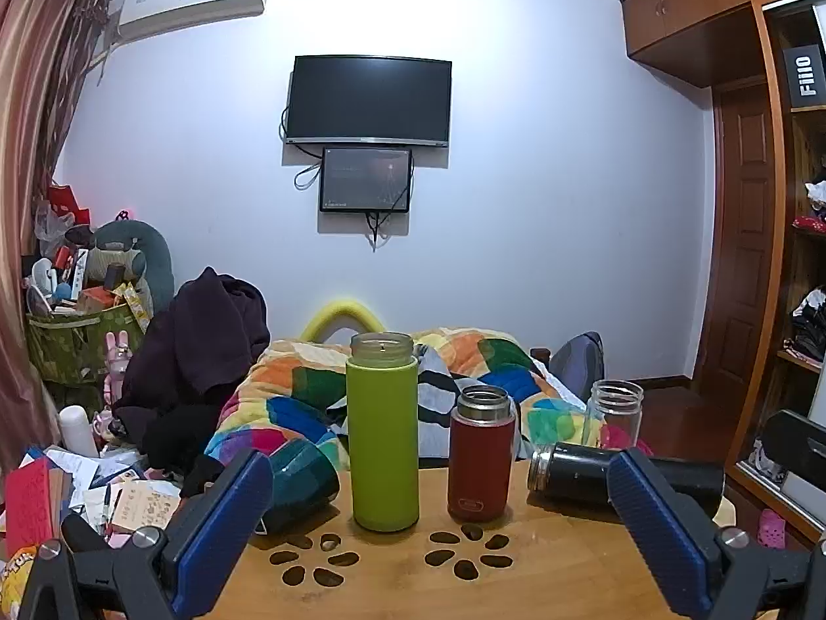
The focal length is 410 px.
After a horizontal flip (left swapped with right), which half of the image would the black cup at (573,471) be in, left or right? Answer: left
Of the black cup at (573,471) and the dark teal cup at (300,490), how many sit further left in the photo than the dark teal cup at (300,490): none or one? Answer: none
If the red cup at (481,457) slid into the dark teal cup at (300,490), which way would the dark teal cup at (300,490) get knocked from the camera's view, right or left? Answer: left
